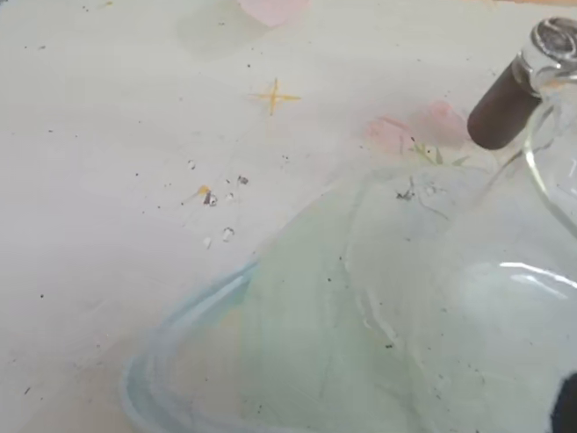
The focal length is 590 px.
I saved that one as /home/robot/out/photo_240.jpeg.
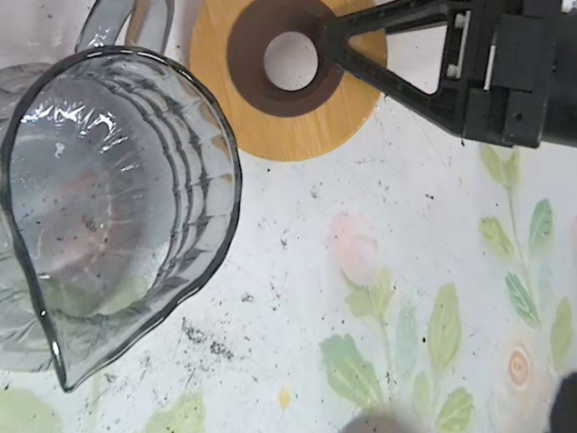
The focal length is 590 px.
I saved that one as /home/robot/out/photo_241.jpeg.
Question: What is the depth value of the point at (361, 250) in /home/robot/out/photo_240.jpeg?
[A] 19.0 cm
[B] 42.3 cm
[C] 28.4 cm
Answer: C

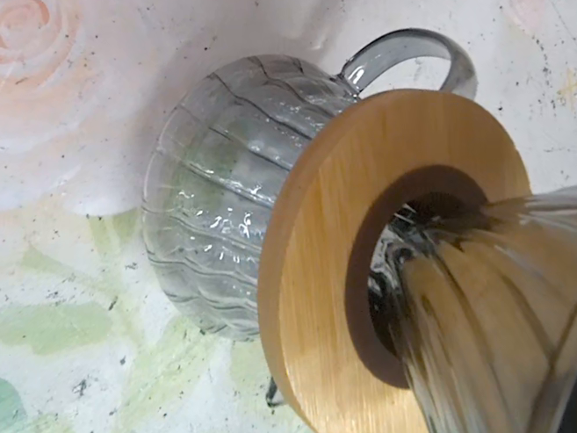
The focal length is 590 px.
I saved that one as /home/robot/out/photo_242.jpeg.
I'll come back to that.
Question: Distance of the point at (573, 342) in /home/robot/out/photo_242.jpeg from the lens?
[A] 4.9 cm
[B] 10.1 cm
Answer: B

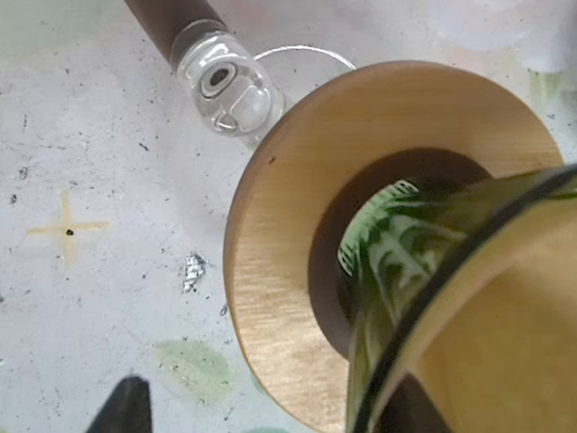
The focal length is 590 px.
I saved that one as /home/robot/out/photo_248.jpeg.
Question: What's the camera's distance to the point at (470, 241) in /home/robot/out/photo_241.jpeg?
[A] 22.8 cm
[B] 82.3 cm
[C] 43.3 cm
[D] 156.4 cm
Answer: C

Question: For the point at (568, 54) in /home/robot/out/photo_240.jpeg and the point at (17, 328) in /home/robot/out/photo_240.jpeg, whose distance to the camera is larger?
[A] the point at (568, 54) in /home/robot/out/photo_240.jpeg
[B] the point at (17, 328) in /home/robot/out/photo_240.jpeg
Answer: B

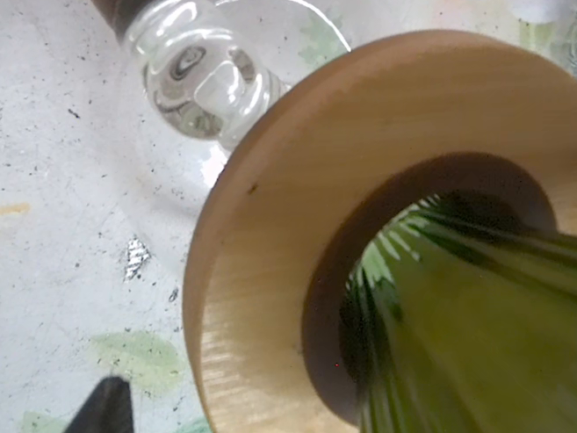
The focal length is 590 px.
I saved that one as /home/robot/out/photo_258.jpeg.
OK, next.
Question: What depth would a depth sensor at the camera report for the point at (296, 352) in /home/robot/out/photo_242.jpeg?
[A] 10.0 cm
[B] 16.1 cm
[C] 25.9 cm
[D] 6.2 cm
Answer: B

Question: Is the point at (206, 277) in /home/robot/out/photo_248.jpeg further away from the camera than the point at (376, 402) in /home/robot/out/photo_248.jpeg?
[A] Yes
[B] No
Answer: A

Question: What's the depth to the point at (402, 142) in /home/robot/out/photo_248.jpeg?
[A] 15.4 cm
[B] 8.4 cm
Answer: A

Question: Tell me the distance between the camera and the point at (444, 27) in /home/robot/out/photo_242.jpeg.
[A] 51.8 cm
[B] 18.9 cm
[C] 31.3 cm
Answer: C

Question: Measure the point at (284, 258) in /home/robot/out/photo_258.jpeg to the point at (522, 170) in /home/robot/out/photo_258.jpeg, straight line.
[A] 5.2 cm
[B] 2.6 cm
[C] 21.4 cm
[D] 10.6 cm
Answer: A

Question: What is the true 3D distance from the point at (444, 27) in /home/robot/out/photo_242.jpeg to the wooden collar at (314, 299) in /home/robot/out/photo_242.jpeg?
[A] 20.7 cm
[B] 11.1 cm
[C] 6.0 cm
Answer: A

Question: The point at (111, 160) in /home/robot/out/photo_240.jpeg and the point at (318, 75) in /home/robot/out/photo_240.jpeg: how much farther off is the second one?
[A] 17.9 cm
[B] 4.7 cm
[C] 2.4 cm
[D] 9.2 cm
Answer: B

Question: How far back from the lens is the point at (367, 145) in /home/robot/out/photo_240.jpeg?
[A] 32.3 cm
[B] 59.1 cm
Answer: A

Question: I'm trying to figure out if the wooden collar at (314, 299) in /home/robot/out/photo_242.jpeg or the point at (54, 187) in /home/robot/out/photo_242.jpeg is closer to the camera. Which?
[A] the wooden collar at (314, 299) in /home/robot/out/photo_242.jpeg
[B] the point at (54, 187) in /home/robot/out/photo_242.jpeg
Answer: A

